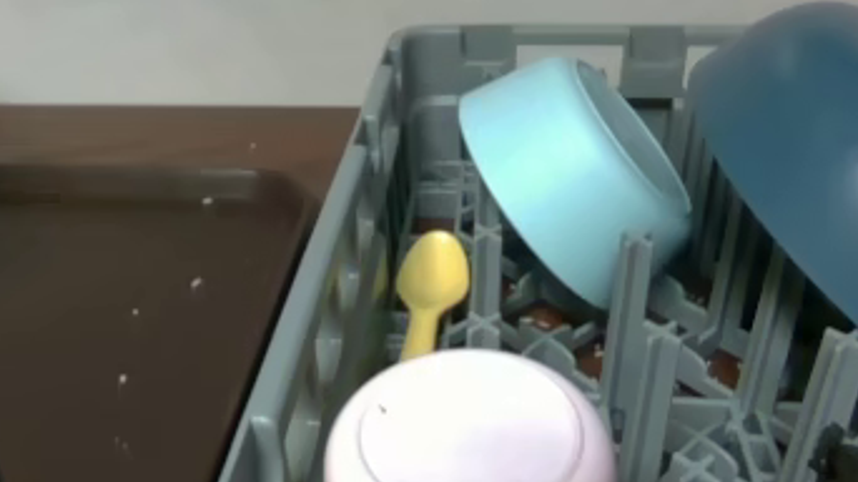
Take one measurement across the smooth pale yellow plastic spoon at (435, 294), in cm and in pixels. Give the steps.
True span ≈ 2.9 cm
Edge pixels: (400, 294), (465, 294)
Span in the image = 465 - 400 = 65 px
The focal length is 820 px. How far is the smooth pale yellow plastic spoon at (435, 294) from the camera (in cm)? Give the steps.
Depth = focal length × true span / span in the image = 820 × 2.9 / 65 = 36.6 cm
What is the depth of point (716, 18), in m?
0.565
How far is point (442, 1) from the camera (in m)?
0.579
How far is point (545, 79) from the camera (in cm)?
33.8
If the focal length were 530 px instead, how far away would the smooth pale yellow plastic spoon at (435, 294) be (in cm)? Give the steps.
Depth = focal length × true span / span in the image = 530 × 2.9 / 65 = 23.6 cm
